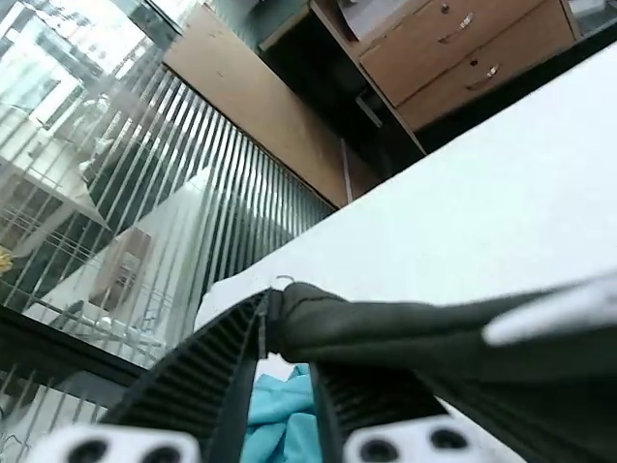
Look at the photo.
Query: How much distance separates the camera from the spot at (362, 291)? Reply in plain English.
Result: It's about 0.537 meters away.
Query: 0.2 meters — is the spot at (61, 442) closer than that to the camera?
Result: Yes.
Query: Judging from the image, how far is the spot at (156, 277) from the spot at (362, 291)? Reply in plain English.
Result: Just about 0.585 meters.
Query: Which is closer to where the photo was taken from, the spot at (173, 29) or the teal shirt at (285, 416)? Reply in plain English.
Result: The teal shirt at (285, 416) is in front.
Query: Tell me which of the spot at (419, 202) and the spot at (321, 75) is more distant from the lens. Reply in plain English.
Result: Farther: the spot at (321, 75)
